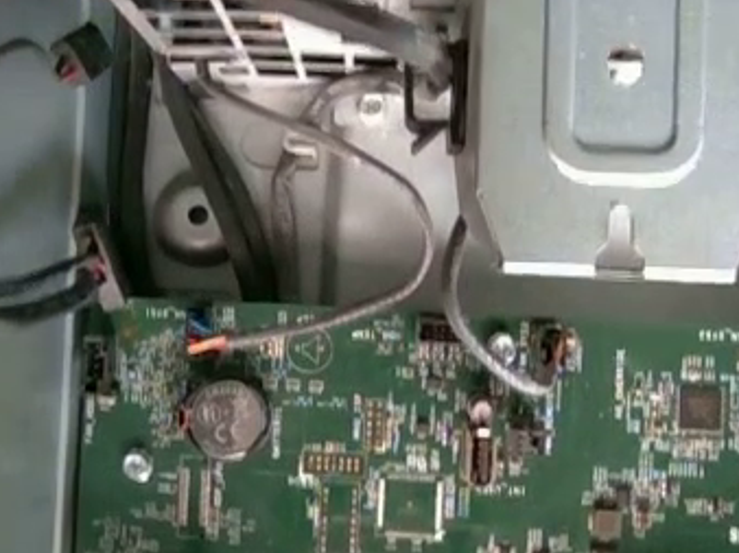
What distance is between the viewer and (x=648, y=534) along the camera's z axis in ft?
0.744

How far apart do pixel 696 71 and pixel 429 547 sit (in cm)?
13.8

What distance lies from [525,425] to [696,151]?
3.91 inches

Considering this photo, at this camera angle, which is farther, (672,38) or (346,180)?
(346,180)

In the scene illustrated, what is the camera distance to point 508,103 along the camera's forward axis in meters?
0.148

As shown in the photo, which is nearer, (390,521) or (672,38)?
(672,38)

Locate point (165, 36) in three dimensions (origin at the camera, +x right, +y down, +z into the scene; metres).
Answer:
(-0.049, -0.057, 0.203)

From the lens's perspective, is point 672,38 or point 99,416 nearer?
point 672,38

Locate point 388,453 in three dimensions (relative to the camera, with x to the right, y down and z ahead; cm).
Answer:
(0.5, 4.7, 22.8)

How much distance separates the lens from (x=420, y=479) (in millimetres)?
228

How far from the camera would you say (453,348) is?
229mm

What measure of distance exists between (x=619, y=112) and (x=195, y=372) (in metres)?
0.132

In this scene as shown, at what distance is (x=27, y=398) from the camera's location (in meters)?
0.200

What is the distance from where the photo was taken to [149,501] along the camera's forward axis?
0.749 feet

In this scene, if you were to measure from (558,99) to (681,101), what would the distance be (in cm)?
2.0

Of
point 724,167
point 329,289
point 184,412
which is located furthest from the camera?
point 329,289

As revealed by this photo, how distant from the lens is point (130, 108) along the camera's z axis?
0.245 metres

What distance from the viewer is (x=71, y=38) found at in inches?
7.33

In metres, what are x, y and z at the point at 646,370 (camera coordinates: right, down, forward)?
(0.072, 0.025, 0.229)

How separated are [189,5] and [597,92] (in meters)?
0.089

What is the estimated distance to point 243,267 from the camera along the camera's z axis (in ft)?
0.786

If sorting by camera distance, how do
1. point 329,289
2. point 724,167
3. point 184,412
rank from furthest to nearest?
point 329,289
point 184,412
point 724,167

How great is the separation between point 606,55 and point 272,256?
0.401 ft
